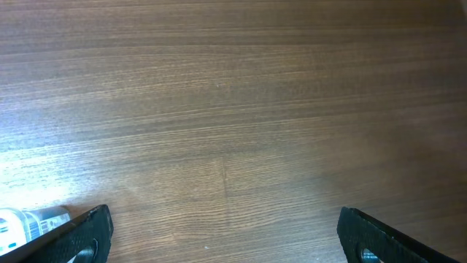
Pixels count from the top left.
Input: Please find the distance between the container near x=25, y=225 and the gripper's fingertips. [mm] Digits only.
Output: 246
